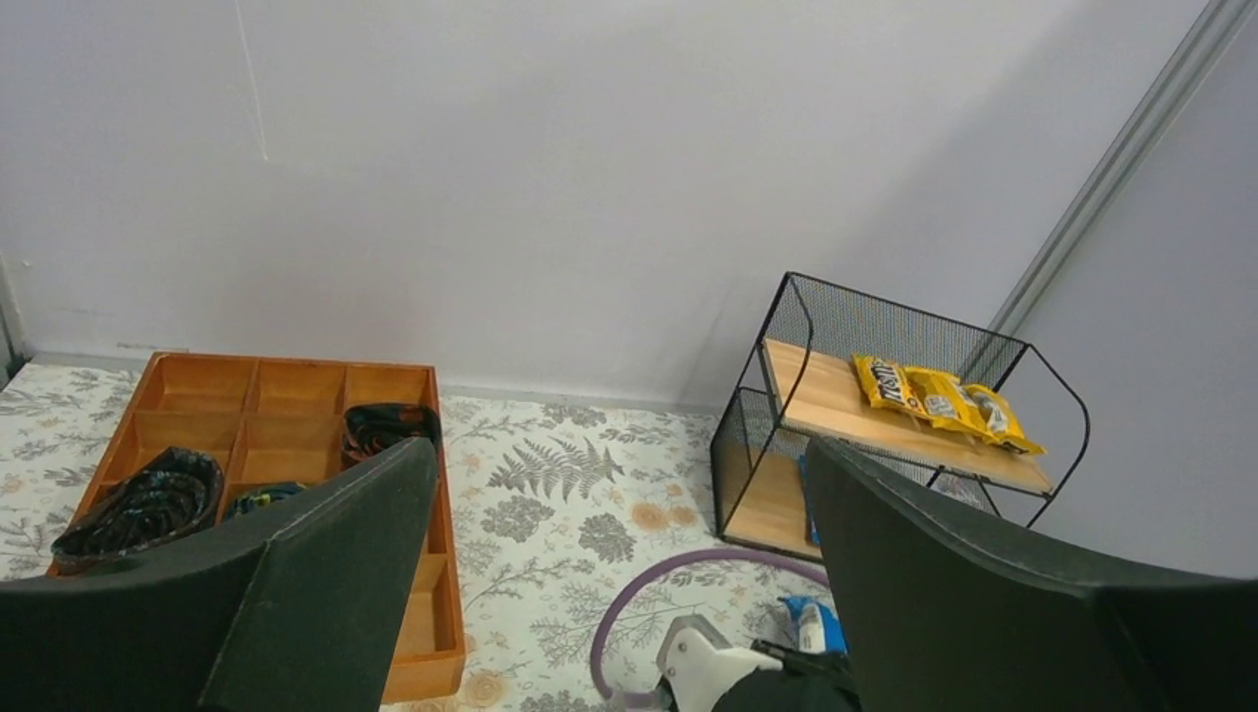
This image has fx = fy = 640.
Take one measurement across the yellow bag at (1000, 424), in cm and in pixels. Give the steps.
Actual span ~ 9.6 cm
Opposite edges: (969, 384), (1023, 453)
Apparent span = sqrt((1023 - 969)**2 + (453 - 384)**2) = 88 px
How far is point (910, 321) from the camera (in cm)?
70.3
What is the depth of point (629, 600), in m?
0.570
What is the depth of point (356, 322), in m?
0.697
